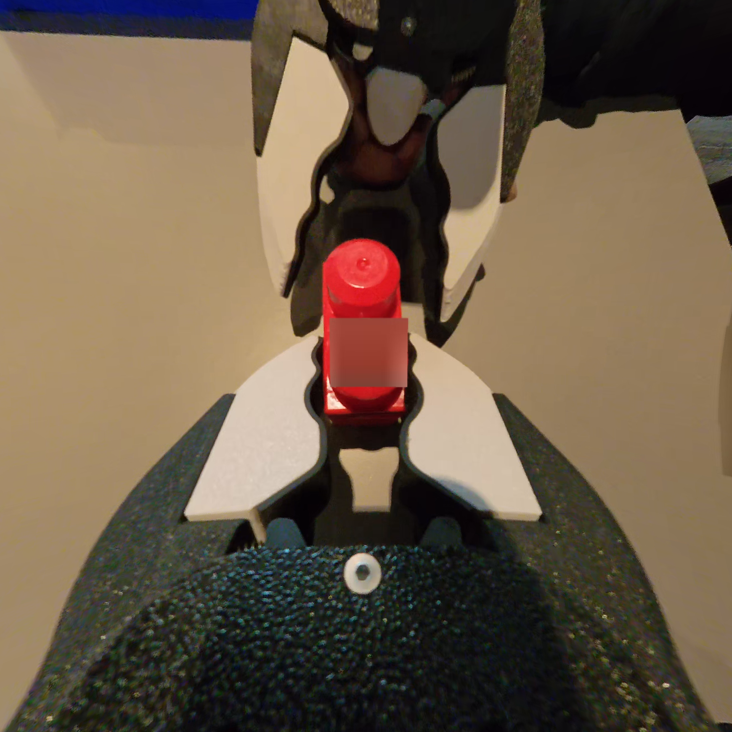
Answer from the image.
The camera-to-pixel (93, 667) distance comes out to 4 cm.
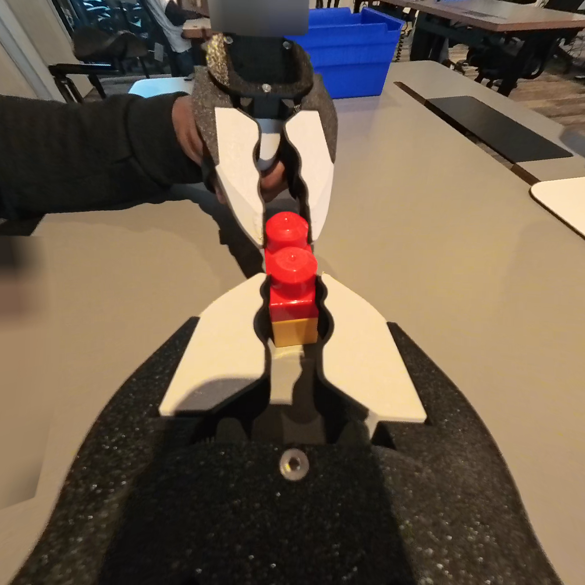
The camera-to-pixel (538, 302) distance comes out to 20 cm.
